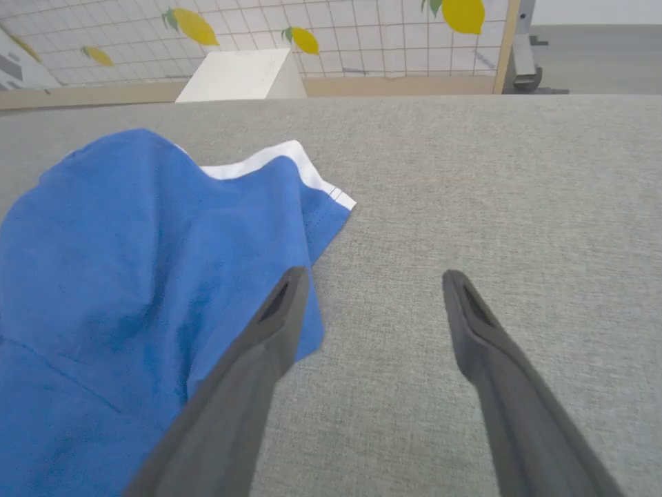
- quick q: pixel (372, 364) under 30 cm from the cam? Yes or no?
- Yes.
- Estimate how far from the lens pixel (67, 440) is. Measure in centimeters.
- 16.3 cm.
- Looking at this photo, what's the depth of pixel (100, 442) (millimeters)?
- 164 mm.
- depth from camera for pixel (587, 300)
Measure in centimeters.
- 16.5 cm.
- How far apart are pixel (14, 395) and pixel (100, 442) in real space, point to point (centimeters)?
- 4.8 cm.
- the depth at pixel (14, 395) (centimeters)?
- 16.9 cm.
